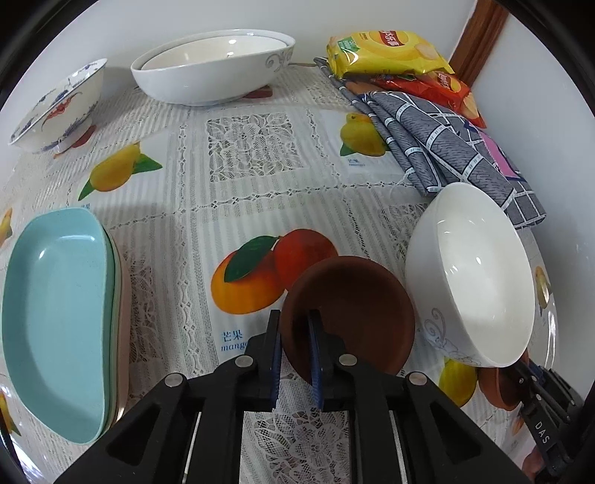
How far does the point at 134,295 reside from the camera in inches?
4.73

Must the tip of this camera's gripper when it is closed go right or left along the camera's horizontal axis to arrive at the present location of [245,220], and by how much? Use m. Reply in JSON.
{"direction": "left", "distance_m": 0.032}

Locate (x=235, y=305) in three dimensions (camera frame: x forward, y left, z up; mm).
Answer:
(128, 34, -27)

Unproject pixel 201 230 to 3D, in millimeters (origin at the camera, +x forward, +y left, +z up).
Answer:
(143, 62, 19)

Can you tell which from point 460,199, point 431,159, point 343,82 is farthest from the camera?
point 343,82

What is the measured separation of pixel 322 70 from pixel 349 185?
262 mm

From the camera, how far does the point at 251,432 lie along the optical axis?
0.331ft

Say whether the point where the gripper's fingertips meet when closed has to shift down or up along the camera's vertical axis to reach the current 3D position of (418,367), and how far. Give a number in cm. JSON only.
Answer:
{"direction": "down", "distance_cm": 3.9}

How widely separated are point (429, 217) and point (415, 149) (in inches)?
4.41

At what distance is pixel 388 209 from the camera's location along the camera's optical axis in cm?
17.2

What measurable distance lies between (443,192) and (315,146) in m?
0.12

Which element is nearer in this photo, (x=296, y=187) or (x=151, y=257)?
(x=151, y=257)

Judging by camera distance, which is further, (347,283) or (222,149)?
(222,149)

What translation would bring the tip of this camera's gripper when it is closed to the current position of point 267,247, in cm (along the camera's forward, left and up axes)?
(1.4, 1.7, 4.2)

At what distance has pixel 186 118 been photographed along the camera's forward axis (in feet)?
0.61

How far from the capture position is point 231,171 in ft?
0.54

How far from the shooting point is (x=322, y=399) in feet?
0.20

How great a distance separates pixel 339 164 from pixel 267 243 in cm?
9.9

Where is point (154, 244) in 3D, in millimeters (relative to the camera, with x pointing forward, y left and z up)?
(134, 94, 10)

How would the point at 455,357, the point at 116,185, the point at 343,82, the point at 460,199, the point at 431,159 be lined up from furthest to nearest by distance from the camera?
1. the point at 343,82
2. the point at 431,159
3. the point at 116,185
4. the point at 460,199
5. the point at 455,357

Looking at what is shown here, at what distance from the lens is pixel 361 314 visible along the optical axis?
117mm

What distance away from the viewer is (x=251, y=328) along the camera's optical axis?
0.409ft

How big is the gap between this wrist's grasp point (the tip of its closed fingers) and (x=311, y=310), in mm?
24

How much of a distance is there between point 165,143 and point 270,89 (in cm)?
15.2

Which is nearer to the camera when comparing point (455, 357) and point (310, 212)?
point (455, 357)

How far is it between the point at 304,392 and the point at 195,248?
11.0 centimetres

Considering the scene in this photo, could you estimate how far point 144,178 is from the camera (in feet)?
0.50
